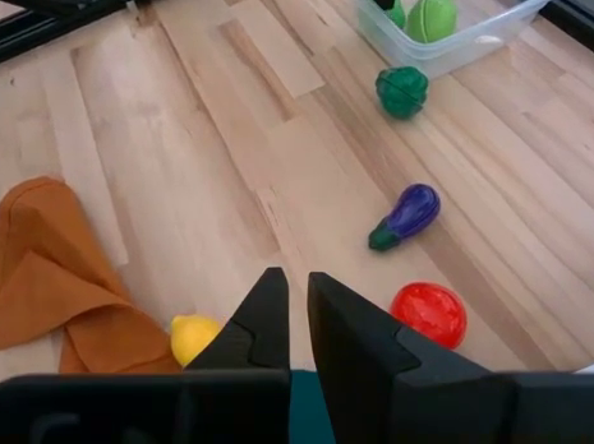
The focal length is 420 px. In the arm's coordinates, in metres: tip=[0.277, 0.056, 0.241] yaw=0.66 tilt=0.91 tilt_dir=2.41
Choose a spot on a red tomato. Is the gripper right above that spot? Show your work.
Red tomato: pixel (426, 308)
Spot straight below the gripper: (337, 403)
Error right in the picture ≈ 0.072 m
Error up in the picture ≈ 0.058 m
Picture right, in the arm's axes = (cos(yaw), sin(yaw)) = (cos(0.66), sin(0.66)) = (0.790, 0.613)
Picture up, in the arm's axes = (-sin(yaw), cos(yaw)) = (-0.613, 0.790)
Move = error right * picture right + error up * picture up = 0.072 * (0.790, 0.613) + 0.058 * (-0.613, 0.790) = (0.021, 0.090) m
New position = tip + move = (0.277, 0.056) + (0.021, 0.090) = (0.298, 0.146) m
Length of the move = sqrt(0.021^2 + 0.090^2) = 0.092 m
Lined up (within 0.02 m)? 0.092 >= 0.02, so no
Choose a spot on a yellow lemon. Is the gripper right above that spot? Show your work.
Yellow lemon: pixel (196, 329)
Spot straight below the gripper: (337, 403)
Error right in the picture ≈ -0.103 m
Error up in the picture ≈ 0.051 m
Picture right, in the arm's axes = (cos(yaw), sin(yaw)) = (cos(0.66), sin(0.66)) = (0.790, 0.613)
Picture up, in the arm's axes = (-sin(yaw), cos(yaw)) = (-0.613, 0.790)
Move = error right * picture right + error up * picture up = -0.103 * (0.790, 0.613) + 0.051 * (-0.613, 0.790) = (-0.113, -0.023) m
New position = tip + move = (0.277, 0.056) + (-0.113, -0.023) = (0.164, 0.033) m
Length of the move = sqrt((-0.113)^2 + (-0.023)^2) = 0.115 m
Lined up (within 0.02 m)? 0.115 >= 0.02, so no
